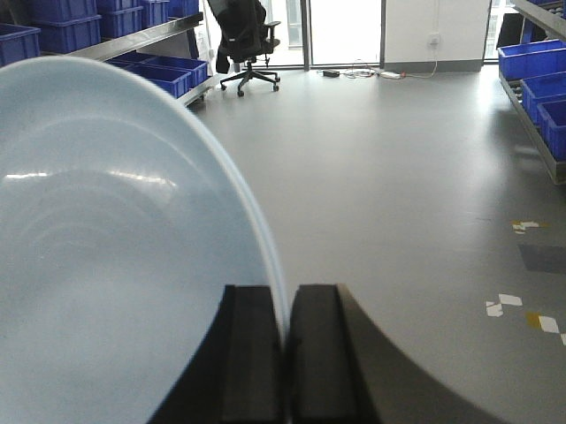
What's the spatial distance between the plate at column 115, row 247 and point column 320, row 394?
~10.3 cm

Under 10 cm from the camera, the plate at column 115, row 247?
No

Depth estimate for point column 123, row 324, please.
~15.5 cm

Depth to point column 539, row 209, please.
~195.7 cm

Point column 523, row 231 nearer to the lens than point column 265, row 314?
No

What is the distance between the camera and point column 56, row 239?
~16.5 cm

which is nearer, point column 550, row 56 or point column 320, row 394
Point column 320, row 394

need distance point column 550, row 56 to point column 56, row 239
~340.4 cm

